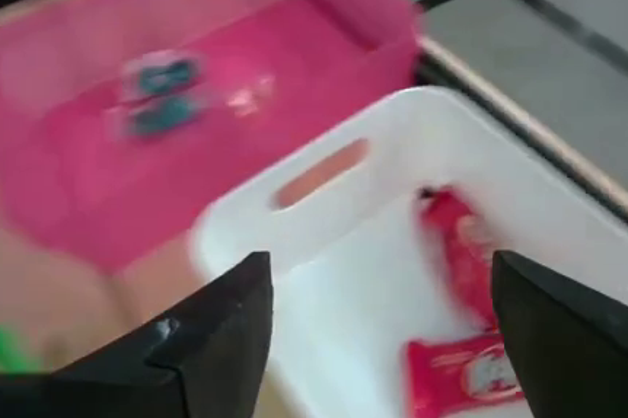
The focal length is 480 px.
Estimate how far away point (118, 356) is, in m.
0.06
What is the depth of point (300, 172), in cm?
21.9
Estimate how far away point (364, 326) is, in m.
0.25
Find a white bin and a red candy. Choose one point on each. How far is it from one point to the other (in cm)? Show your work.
White bin: pixel (360, 302), depth: about 25.6 cm
Red candy: pixel (461, 373), depth: about 22.0 cm
Offset across the image: about 5.2 cm
Depth offset = 25.6 - 22.0 = 3.6 cm
Total distance = sqrt(offset across the image^2 + depth offset^2) = sqrt(5.2^2 + 3.6^2) = 6.3 cm
